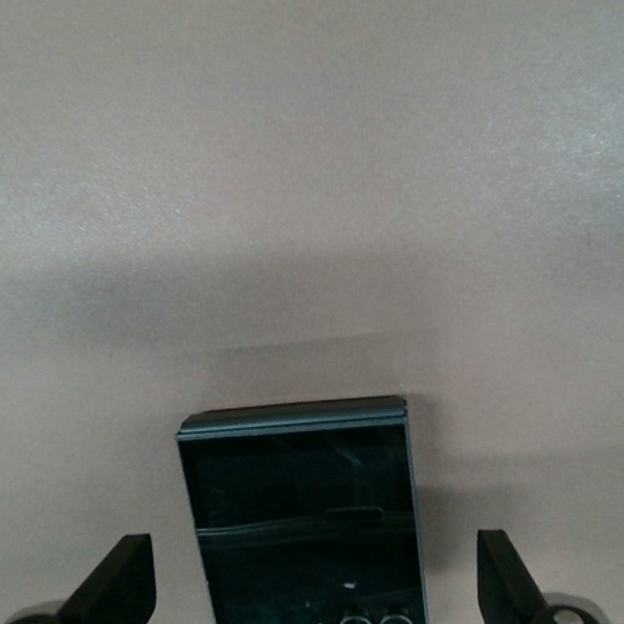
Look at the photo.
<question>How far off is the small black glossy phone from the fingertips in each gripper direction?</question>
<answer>left 0.3cm, up 1.8cm and back 0.4cm</answer>
